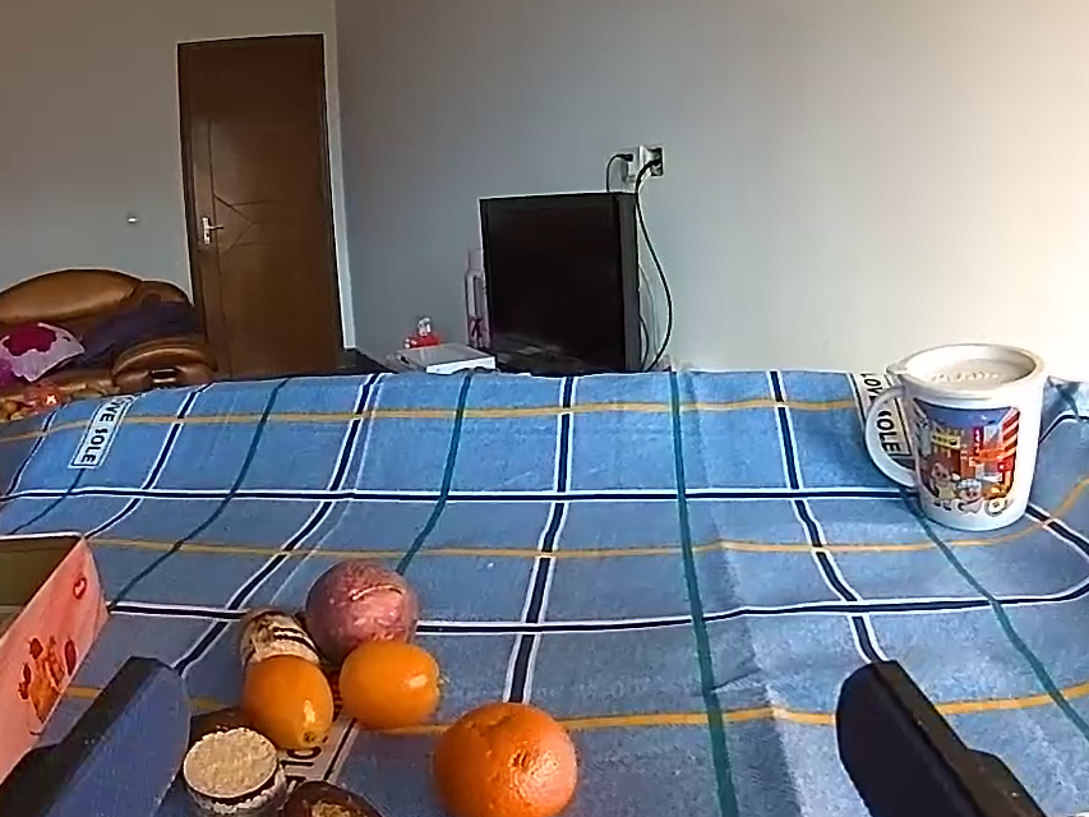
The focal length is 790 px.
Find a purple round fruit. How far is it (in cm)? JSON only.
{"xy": [359, 610], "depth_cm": 31.2}
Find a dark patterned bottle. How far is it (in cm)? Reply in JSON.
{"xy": [276, 640], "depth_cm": 30.2}
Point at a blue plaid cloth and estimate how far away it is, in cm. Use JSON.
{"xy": [950, 621], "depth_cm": 32.8}
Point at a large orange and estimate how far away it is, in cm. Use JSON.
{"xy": [506, 767], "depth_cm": 22.7}
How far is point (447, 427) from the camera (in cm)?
56.3
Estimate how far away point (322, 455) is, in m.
0.558
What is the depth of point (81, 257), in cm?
379.3
